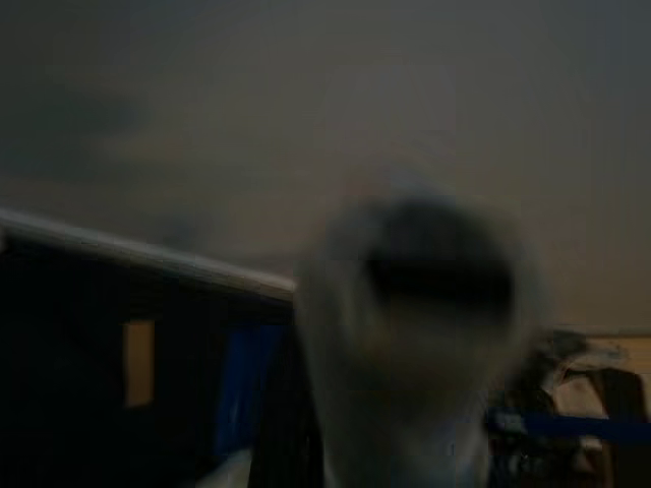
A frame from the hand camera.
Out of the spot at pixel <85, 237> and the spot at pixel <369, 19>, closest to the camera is the spot at pixel <369, 19>.
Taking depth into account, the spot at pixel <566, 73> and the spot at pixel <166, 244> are 0.420 m apart.
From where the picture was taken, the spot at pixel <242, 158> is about 0.309 m away.
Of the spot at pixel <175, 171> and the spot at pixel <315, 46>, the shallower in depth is the spot at pixel <315, 46>.
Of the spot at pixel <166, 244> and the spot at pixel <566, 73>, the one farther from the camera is the spot at pixel <166, 244>.
